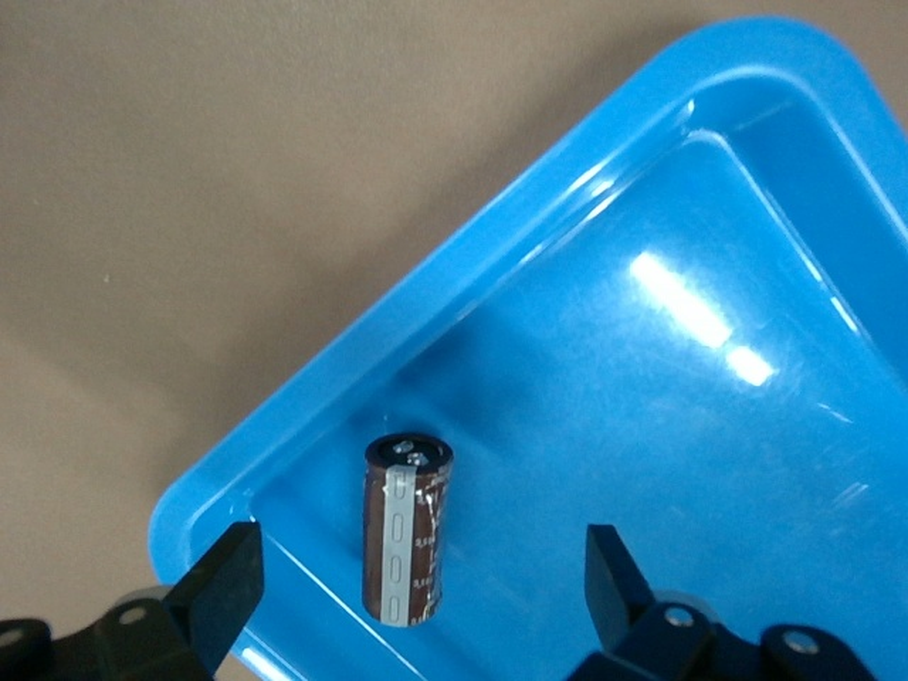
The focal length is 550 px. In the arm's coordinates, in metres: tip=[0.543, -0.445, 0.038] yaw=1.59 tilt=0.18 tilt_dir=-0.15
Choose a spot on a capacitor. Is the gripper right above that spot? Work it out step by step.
Capacitor: pixel (407, 529)
Where the gripper would land: (427, 529)
Gap right in the picture ≈ -0.006 m
Gap up in the picture ≈ 0.000 m
Picture right, in the arm's axes = (cos(yaw), sin(yaw)) = (cos(1.59), sin(1.59)) = (-0.019, 1.000)
Picture up, in the arm's axes = (-sin(yaw), cos(yaw)) = (-1.000, -0.019)
Move = gap right × picture right + gap up × picture up = -0.006 × (-0.019, 1.000) + 0.000 × (-1.000, -0.019) = (0.000, -0.006) m
Target = tip + move = (0.543, -0.445) + (0.000, -0.006) = (0.543, -0.451) m
Length of the move = √(0.000² + (-0.006)²) = 0.006 m
Lined up (within 0.02 m)? 0.006 < 0.02, so yes
